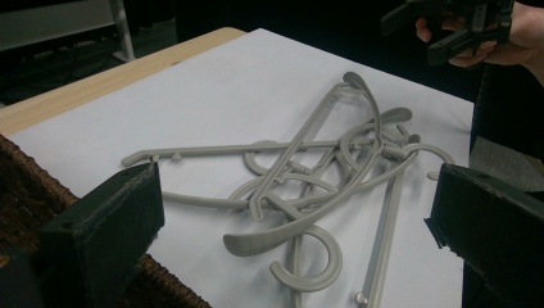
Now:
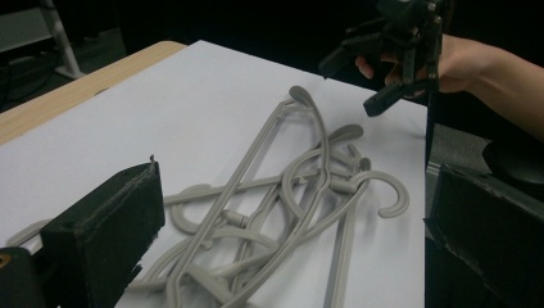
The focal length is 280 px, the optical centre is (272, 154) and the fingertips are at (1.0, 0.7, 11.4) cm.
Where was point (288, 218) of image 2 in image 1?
[344, 174]
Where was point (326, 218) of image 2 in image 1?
[379, 176]
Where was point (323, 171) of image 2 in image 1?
[377, 140]
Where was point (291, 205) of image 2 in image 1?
[349, 162]
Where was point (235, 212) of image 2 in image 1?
[299, 163]
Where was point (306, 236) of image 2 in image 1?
[361, 187]
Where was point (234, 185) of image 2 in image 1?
[298, 142]
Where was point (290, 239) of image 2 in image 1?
[348, 186]
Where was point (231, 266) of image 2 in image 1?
[298, 200]
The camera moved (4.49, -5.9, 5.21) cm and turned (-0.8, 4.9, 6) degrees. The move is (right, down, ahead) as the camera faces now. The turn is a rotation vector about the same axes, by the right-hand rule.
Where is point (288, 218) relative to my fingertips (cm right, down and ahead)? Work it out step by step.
Match in image 1: (344, 174)
Lens distortion: small
Corrected for the turn = (344, 174) rotated by (0.8, -4.9, -6) degrees = (320, 164)
Disparity in y = 164 - 218 = -54 px
Pixels from centre = 164 - 154 = 10 px
Depth = (focal length × move down - pixels from centre × move ahead) / disparity = (280 × (-5.9) - 10 × 5.21) / (-54) = (-1652 - 52.1) / (-54) = -1704.1 / (-54) = 31.6 cm
Right of the camera = (x - centre x) × depth / focal length = (288 - 272) × 31.6 / 280 = 1.8 cm
Down from the camera = (y - centre y) × depth / focal length = (218 - 154) × 31.6 / 280 = 7.2 cm
Offset = (right, down, depth) - fingertips = (1.8, 7.2, 31.6) - (1.0, 0.7, 11.4) = (0.8, 6.5, 20.2) cm
If I closed now, would that point be between the fingertips? no
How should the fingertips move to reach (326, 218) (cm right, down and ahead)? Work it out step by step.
Match in image 1: (379, 176)
Lens distortion: small
Corrected for the turn = (379, 176) rotated by (0.8, -4.9, -6) degrees = (354, 162)
Disparity in y = 162 - 218 = -56 px
Pixels from centre = 162 - 154 = 8 px
Depth = (focal length × move down - pixels from centre × move ahead) / disparity = (280 × (-5.9) - 8 × 5.21) / (-56) = (-1652 - 41.68) / (-56) = -1693.68 / (-56) = 30.2 cm
Right of the camera = (x - centre x) × depth / focal length = (326 - 272) × 30.2 / 280 = 5.8 cm
Down from the camera = (y - centre y) × depth / focal length = (218 - 154) × 30.2 / 280 = 6.9 cm
Offset = (right, down, depth) - fingertips = (5.8, 6.9, 30.2) - (1.0, 0.7, 11.4) = (4.8, 6.2, 18.8) cm
If I closed now, would that point be between the fingertips? no
